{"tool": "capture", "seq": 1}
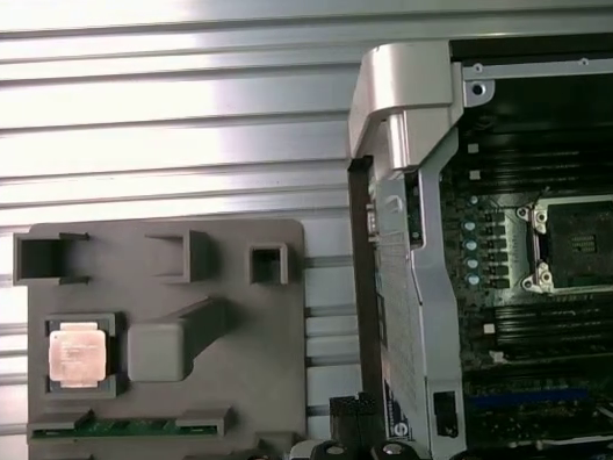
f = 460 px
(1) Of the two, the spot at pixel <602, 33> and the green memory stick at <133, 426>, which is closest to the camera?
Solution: The closer one is the spot at pixel <602, 33>.
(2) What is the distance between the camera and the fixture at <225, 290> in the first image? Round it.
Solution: It's 37 cm away.
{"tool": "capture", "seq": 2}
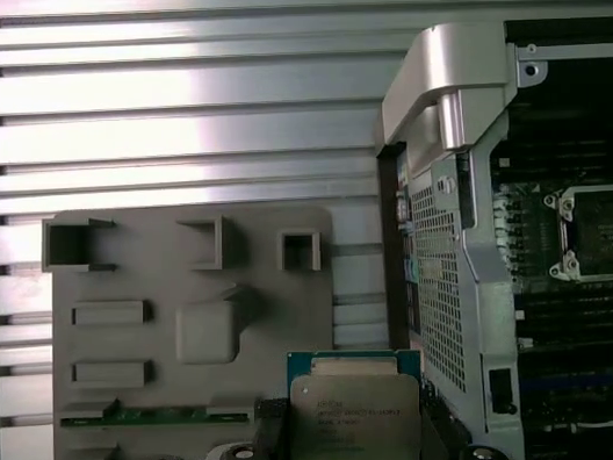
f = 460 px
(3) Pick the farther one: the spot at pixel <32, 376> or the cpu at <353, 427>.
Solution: The farther one is the spot at pixel <32, 376>.
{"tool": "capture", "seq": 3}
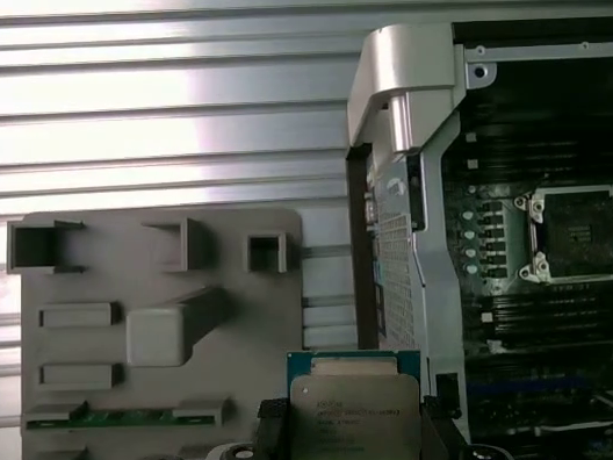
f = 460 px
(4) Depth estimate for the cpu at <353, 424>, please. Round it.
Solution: Roughly 15 cm from the viewpoint.
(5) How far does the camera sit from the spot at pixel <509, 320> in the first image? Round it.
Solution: I'd estimate 35 cm.
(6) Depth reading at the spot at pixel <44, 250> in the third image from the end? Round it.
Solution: Estimated at 36 cm.
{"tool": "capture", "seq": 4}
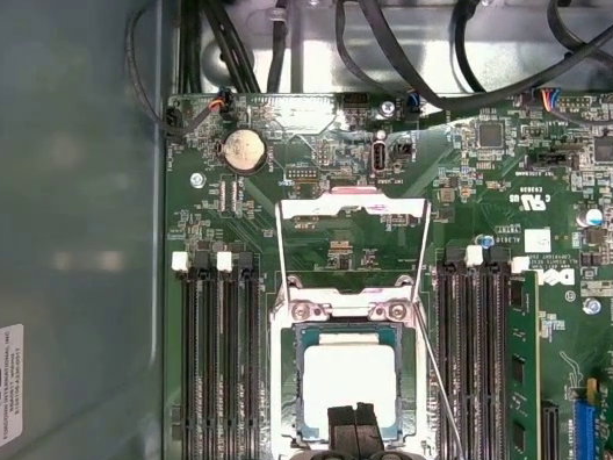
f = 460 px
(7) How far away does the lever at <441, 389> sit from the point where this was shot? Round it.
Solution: It's 22 cm away.
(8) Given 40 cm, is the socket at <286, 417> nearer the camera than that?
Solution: yes
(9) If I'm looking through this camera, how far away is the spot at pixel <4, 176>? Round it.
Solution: That's 12 cm.
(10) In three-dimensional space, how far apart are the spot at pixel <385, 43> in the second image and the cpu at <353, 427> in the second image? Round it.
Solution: Around 32 cm.
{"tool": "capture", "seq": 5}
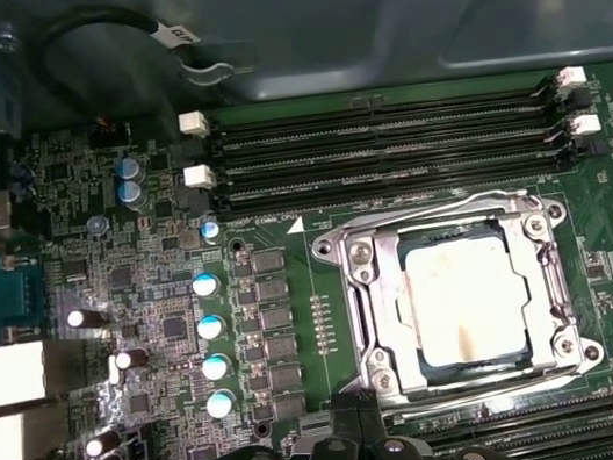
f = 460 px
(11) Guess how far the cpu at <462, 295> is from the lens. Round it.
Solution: It's about 16 cm away.
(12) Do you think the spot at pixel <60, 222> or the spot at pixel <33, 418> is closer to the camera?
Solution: The spot at pixel <33, 418> sits closer.
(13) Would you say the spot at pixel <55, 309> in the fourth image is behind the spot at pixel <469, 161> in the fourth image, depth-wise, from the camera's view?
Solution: no
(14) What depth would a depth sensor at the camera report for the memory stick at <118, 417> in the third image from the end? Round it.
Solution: 35 cm.
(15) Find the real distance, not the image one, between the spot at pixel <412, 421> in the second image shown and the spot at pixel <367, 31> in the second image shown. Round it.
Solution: approx 33 cm
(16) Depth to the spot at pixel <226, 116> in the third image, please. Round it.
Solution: 38 cm from the camera.
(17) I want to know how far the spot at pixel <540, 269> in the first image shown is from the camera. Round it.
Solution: It's roughly 35 cm from the lens.
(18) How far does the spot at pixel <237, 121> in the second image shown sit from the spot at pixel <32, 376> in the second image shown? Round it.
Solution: Roughly 26 cm.
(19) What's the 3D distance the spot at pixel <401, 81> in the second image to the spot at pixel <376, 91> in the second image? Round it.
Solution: 12 cm or so.
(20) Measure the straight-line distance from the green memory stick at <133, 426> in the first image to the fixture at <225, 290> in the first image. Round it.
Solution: 12 cm
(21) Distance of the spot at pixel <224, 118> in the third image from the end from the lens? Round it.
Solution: It's about 38 cm away.
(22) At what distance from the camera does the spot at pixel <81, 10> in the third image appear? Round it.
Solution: The spot at pixel <81, 10> in the third image sits about 38 cm away.
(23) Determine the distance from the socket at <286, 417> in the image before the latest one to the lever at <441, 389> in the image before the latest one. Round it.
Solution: Roughly 8 cm in a straight line.
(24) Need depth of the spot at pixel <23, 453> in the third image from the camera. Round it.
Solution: Depth: 36 cm.
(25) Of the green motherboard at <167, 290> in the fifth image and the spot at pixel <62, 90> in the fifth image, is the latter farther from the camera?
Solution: no
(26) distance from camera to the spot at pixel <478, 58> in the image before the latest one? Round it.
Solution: Around 24 cm.
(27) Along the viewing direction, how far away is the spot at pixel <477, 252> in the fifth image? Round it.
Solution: Its depth is about 17 cm.
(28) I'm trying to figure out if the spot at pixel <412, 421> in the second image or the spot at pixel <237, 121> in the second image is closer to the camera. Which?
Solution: The spot at pixel <412, 421> in the second image sits closer.
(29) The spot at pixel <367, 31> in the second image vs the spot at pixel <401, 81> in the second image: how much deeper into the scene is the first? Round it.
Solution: 12 cm more distance.
